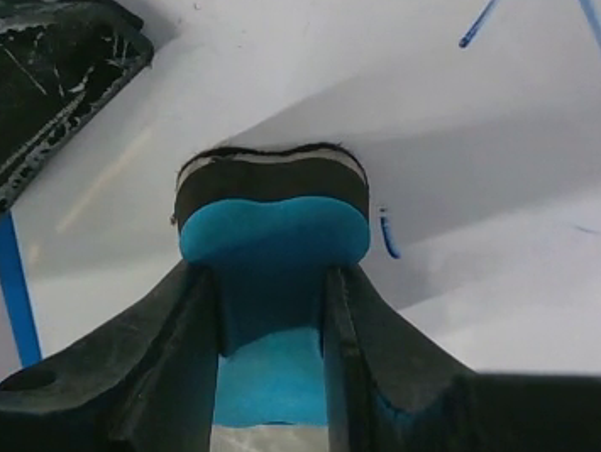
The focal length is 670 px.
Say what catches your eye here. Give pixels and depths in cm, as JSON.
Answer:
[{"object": "blue eraser", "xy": [268, 215], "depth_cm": 12.1}]

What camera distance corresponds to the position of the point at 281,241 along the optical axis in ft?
0.410

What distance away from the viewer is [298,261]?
0.129 meters

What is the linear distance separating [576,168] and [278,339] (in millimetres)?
70

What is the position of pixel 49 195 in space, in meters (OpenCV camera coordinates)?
(-0.048, -0.006, 0.127)

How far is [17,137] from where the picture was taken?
107 millimetres

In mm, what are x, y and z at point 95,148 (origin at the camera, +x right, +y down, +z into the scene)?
(-37, -14, 118)

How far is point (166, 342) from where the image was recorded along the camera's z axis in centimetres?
9.1

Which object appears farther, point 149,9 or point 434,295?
point 434,295

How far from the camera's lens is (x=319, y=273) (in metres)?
0.131

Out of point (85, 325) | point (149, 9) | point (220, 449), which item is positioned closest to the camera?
point (149, 9)

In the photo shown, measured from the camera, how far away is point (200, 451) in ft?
0.375

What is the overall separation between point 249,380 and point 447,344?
0.062 m

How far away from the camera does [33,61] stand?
0.099 meters

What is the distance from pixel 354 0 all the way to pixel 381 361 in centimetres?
5.5

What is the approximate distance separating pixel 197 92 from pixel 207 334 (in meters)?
0.043

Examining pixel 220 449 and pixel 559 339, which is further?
pixel 220 449

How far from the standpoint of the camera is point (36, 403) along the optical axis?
0.064 metres
